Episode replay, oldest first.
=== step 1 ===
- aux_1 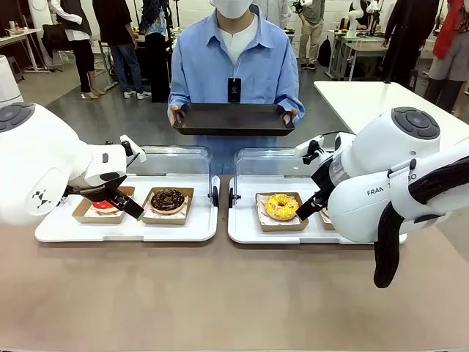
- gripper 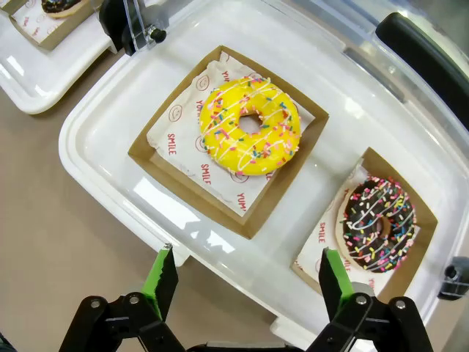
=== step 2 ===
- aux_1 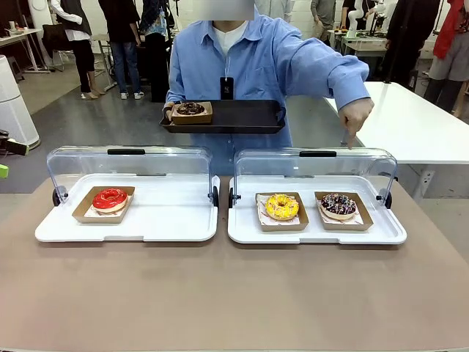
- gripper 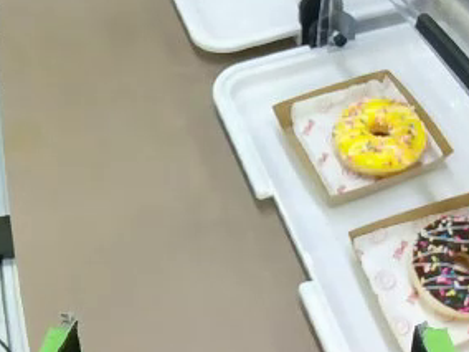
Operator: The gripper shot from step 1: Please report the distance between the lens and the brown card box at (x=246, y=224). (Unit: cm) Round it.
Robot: approximately 24 cm
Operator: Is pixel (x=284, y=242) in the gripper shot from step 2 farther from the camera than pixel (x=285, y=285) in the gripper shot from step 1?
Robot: yes
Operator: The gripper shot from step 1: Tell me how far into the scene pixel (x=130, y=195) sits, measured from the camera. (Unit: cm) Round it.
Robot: approximately 23 cm
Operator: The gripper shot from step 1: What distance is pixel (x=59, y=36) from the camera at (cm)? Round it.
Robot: approximately 24 cm
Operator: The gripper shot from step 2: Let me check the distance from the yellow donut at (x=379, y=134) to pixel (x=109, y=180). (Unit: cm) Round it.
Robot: approximately 28 cm
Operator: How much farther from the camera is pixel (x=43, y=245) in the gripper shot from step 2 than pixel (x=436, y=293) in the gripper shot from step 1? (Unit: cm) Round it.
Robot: 33 cm
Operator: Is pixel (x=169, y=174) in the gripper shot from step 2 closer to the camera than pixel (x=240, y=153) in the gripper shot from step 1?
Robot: no
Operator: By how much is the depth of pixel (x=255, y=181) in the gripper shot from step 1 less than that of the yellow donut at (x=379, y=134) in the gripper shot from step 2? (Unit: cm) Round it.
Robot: 36 cm
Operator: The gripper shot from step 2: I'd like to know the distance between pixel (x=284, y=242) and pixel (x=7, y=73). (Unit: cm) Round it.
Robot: approximately 43 cm
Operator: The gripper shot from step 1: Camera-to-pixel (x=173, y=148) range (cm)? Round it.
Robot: approximately 25 cm
